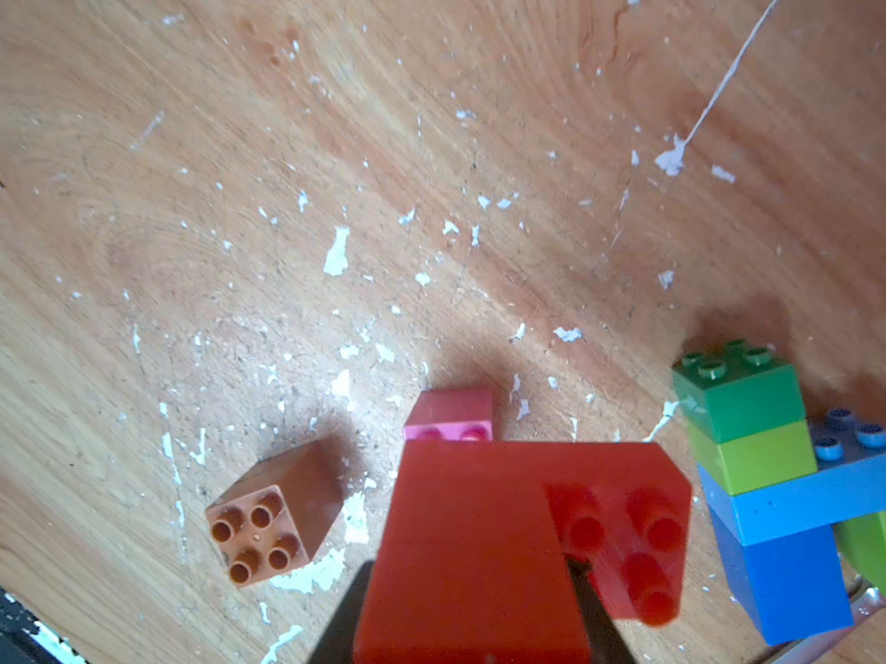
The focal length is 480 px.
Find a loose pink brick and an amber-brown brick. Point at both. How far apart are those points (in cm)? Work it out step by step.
Loose pink brick: pixel (452, 414), depth: about 17.6 cm
Amber-brown brick: pixel (276, 518), depth: about 17.3 cm
Gap in the image plane: about 7.3 cm
Depth gap = 17.6 - 17.3 = 0.3 cm
Total distance = sqrt(gap in the image plane^2 + depth gap^2) = sqrt(7.3^2 + 0.3^2) = 7.3 cm
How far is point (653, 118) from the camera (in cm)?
18.6
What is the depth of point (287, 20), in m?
0.191
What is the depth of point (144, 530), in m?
0.223
